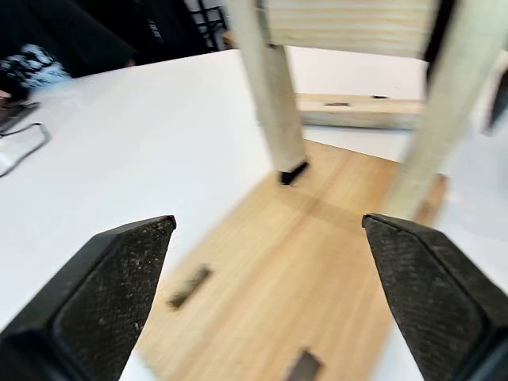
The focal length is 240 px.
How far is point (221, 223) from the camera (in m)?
0.216
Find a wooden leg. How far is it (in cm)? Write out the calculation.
Pixel: (265, 61)
Opposite edges: (251, 88), (290, 77)
Size in pixels = sqrt((290 - 251)^2 + (88 - 77)^2) = 41 px
True size ≈ 2.7 cm
Depth = focal length * true size / size in pixels = 240 * 2.7 / 41 = 15.8 cm
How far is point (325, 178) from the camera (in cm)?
22.5
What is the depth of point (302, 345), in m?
0.140
